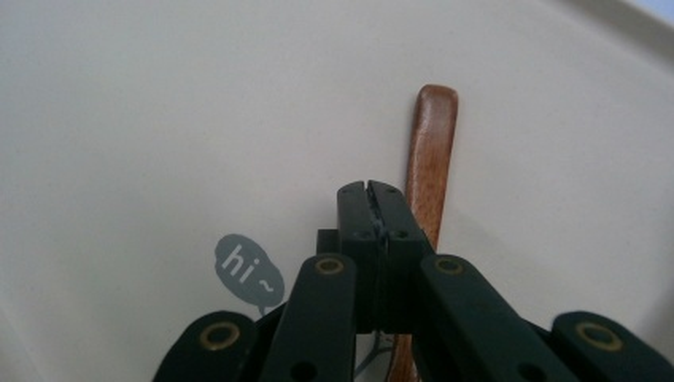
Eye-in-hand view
Straight-line distance, the brown wooden spoon located at [429, 152] to the spot at pixel [395, 296]?
Options: 17 centimeters | 11 centimeters | 7 centimeters | 5 centimeters

7 centimeters

In the actual world, the spot at pixel [436, 131] is how far from the spot at pixel [236, 194]?
Options: 2 centimeters | 1 centimeter | 8 centimeters | 4 centimeters

8 centimeters

Which has the larger depth value, the spot at pixel [395, 290] or the brown wooden spoon located at [429, 152]?
Options: the brown wooden spoon located at [429, 152] | the spot at pixel [395, 290]

the brown wooden spoon located at [429, 152]

If you measured straight from the spot at pixel [410, 31] to the spot at pixel [395, 290] with a ruler, what would you get?
Options: 13 centimeters | 20 centimeters

13 centimeters

Check which of the spot at pixel [236, 194] and the spot at pixel [395, 296] is farther from the camera.
Options: the spot at pixel [395, 296] | the spot at pixel [236, 194]

the spot at pixel [236, 194]

depth from camera for the spot at pixel [410, 31]
Options: 16 centimeters | 8 centimeters

16 centimeters

